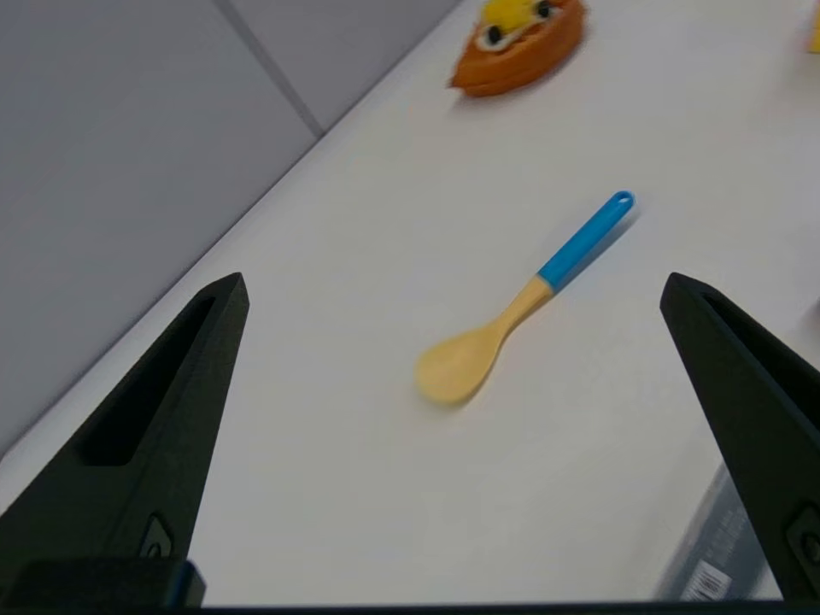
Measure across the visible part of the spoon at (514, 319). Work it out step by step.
Actual span: about 17.7 cm
Opposite edges: (423, 396), (633, 221)
Apparent span = sqrt((633 - 423)^2 + (396 - 221)^2) = 273 px
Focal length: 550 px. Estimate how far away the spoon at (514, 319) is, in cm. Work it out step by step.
Distance from the camera = focal length * actual span / apparent span = 550 * 17.7 / 273 = 35.7 cm
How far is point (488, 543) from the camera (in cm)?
31.0
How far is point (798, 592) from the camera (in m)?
0.079
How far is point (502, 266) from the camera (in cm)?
37.8
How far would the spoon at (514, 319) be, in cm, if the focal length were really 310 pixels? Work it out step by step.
Distance from the camera = focal length * actual span / apparent span = 310 * 17.7 / 273 = 20.1 cm
